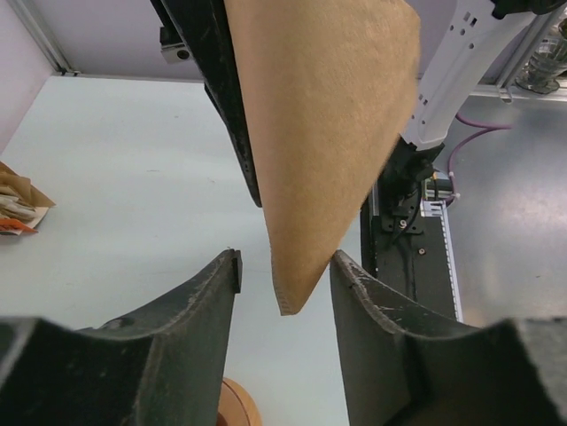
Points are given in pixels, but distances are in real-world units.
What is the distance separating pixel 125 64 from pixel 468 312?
0.887 metres

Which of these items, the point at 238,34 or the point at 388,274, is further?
the point at 388,274

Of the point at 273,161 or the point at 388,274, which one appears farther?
the point at 388,274

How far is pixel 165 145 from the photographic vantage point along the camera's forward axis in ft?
2.246

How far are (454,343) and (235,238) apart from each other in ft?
1.818

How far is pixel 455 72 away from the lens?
396 millimetres

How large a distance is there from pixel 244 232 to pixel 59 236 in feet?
1.043

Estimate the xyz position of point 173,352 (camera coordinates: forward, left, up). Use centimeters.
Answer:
(6.5, 2.2, -2.6)

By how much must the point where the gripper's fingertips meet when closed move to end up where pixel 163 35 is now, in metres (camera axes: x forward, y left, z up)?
(0.018, 0.058, 0.106)

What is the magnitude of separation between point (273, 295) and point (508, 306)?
363mm

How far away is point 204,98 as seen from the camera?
2.447 ft

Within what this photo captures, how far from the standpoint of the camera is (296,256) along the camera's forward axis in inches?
4.95

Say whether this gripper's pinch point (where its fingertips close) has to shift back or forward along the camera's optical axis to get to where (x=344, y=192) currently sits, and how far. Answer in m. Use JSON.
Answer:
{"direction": "back", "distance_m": 0.028}

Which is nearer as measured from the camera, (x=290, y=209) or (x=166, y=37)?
(x=290, y=209)

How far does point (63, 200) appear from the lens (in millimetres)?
623

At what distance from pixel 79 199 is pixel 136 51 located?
1.264 feet

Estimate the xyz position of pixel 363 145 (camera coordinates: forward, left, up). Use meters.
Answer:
(0.117, -0.026, 0.024)

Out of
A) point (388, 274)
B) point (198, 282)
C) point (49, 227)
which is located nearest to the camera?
point (198, 282)

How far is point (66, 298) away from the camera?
0.536 meters

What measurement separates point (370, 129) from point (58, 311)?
1.923ft

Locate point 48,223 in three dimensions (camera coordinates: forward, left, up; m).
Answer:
(0.600, 0.417, -0.014)

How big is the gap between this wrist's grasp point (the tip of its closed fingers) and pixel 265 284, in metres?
0.411

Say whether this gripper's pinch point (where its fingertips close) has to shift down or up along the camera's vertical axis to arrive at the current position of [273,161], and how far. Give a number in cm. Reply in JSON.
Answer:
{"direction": "up", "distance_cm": 3.6}

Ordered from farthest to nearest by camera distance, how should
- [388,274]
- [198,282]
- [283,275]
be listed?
[388,274] → [283,275] → [198,282]

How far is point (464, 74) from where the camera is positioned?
396mm

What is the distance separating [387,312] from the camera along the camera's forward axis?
0.082 m

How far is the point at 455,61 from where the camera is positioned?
0.390 metres
